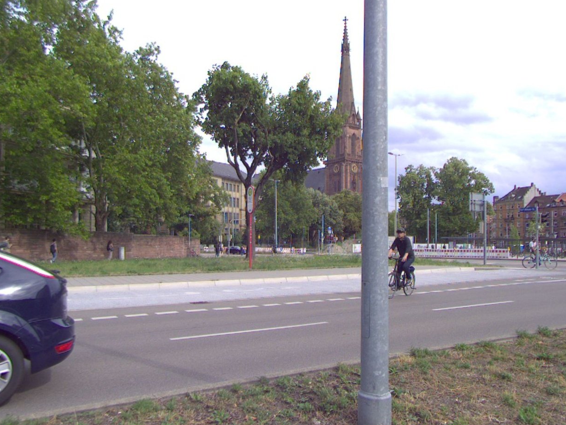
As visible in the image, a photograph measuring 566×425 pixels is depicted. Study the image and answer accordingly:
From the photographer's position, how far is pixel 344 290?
1395cm

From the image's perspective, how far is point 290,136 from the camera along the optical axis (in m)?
24.4

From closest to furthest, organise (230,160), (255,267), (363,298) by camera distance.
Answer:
1. (363,298)
2. (255,267)
3. (230,160)

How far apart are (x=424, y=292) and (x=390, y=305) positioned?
130 inches

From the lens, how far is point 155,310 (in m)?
9.92

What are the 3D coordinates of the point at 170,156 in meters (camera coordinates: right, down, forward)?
(-9.92, -4.72, 39.65)

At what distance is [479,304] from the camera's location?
10.3 m

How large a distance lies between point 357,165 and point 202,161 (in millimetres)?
68275

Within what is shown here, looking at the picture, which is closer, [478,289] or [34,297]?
[34,297]

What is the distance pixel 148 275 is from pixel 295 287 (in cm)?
529

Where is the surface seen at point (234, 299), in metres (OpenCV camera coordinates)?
(-1.29, 2.21, 11.94)

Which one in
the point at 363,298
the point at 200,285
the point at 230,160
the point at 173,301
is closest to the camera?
the point at 363,298

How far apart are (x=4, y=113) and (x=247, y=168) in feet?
43.9

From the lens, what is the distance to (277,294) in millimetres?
13069

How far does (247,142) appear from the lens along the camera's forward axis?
2599 centimetres

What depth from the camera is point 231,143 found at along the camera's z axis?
2759 cm

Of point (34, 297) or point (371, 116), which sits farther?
point (34, 297)

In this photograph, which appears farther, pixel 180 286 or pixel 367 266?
pixel 180 286

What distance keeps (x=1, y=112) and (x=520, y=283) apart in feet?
81.9

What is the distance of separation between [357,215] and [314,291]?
10552 mm

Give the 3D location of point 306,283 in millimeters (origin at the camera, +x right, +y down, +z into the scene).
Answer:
(809, 2380, 15774)

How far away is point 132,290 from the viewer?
43.2ft

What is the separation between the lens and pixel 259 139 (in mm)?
24335
